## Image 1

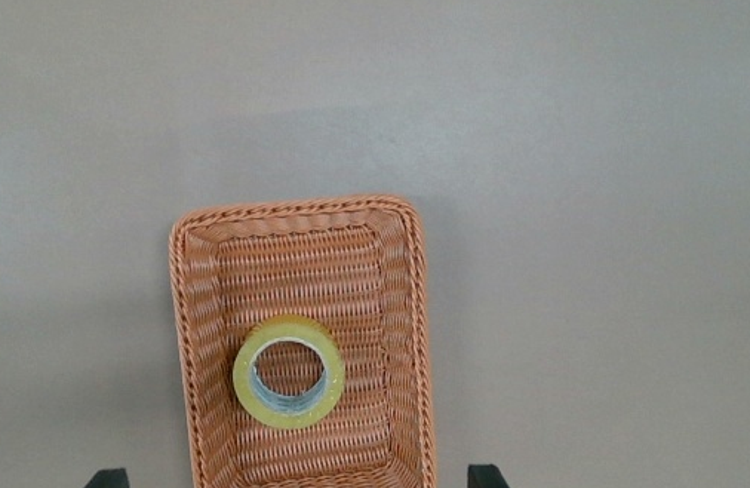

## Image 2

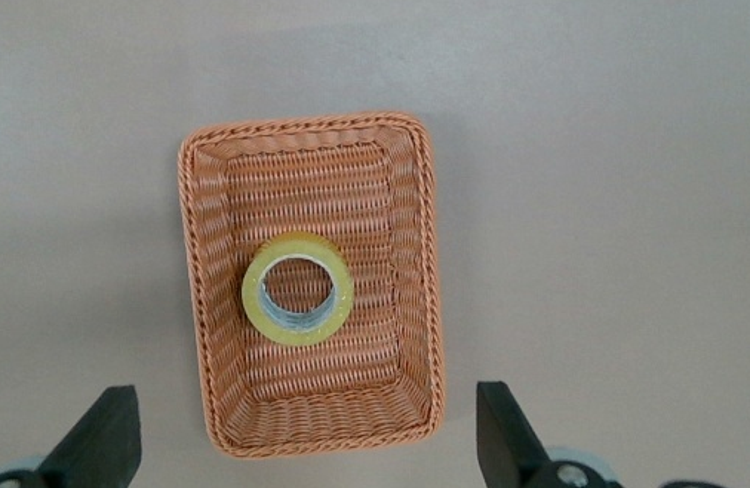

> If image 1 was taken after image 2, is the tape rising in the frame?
no
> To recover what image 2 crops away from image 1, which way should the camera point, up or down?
up
